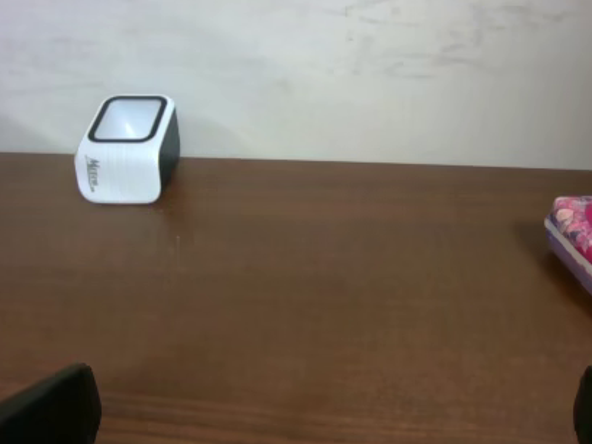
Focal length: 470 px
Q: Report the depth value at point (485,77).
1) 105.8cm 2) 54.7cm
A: 2)
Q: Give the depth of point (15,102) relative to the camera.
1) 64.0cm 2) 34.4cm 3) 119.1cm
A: 1)
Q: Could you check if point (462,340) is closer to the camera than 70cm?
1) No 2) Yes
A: 2)
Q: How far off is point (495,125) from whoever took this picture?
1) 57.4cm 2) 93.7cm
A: 1)
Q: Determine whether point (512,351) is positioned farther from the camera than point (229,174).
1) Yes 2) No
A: 2)
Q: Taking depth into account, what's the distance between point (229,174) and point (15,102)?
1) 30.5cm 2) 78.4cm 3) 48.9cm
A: 1)
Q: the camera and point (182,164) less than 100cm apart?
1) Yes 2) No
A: 1)
